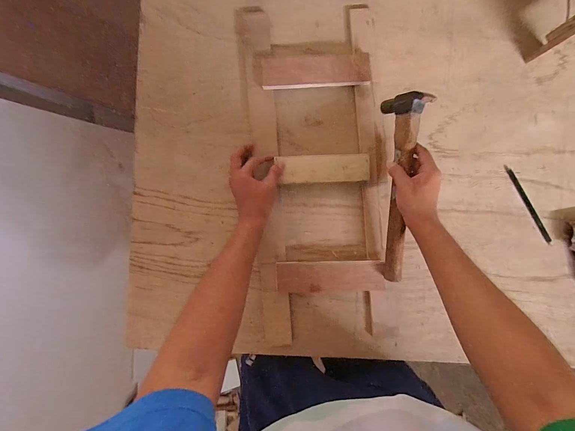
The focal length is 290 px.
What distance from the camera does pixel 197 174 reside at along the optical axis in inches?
21.54

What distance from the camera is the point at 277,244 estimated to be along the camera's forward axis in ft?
1.74

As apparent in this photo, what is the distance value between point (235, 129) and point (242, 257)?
26.1 centimetres

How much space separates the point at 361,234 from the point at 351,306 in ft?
0.45

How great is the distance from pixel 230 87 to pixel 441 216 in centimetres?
46.9

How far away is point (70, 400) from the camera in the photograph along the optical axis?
87.5cm

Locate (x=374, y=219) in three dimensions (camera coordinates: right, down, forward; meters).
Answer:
(0.162, 0.008, 0.536)

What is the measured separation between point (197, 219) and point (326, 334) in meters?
0.33

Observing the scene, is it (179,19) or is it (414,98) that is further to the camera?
(179,19)

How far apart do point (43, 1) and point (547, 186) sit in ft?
4.29

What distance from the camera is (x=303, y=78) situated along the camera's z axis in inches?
20.75

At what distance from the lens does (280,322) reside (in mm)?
537

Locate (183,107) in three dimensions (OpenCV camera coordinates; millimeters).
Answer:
(-198, -204, 543)

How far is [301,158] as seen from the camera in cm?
51.8

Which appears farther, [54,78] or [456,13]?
[54,78]

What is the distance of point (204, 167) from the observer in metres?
0.55

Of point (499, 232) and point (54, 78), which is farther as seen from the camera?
point (54, 78)

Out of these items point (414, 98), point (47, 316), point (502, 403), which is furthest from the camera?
point (47, 316)

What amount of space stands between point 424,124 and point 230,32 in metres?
0.41

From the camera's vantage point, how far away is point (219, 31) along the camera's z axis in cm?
54.1

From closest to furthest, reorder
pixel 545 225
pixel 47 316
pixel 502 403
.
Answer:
pixel 502 403
pixel 545 225
pixel 47 316

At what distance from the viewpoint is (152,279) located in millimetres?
546

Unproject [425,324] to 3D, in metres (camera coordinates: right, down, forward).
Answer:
(0.260, 0.206, 0.541)
